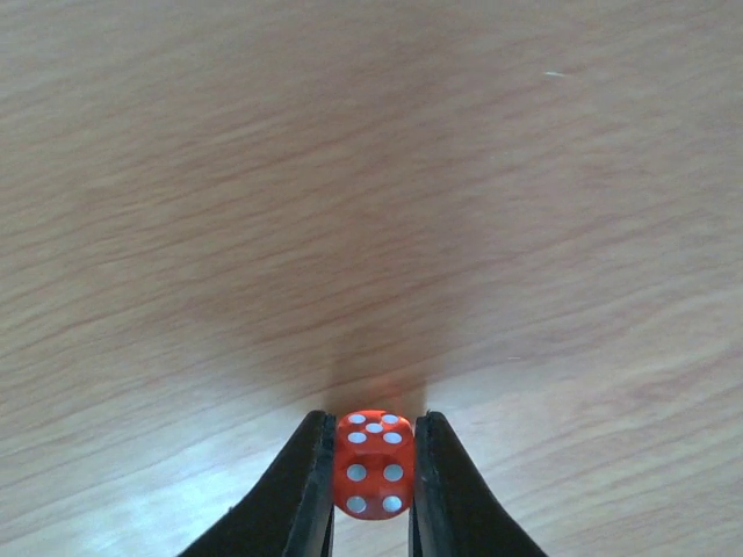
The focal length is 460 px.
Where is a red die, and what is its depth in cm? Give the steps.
Position in the image: (375, 446)
Opposite edges: (334, 464), (413, 464)
Span in the image = 413 - 334 = 79 px
Real span: about 1.2 cm
Depth = focal length * real span / span in the image = 460 * 1.2 / 79 = 7.0 cm
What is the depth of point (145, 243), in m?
0.093
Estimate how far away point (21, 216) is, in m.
0.091
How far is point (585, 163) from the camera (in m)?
0.093
